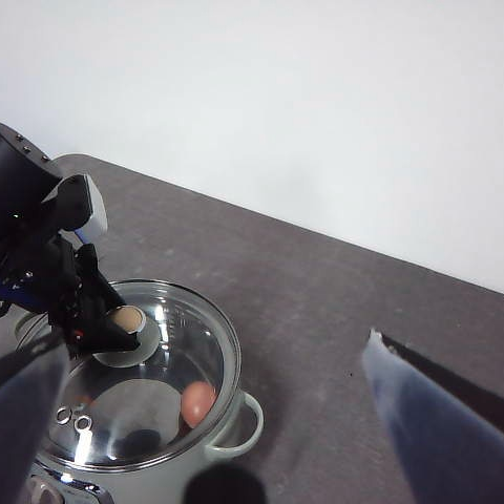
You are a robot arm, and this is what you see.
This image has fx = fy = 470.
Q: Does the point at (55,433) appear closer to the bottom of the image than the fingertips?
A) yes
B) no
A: A
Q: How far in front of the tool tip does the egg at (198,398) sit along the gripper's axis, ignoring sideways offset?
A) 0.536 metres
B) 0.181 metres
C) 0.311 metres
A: C
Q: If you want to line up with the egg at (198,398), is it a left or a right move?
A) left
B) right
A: A
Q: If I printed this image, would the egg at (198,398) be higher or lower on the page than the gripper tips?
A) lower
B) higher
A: A
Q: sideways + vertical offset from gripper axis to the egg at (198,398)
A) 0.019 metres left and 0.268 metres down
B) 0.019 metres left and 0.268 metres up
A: A
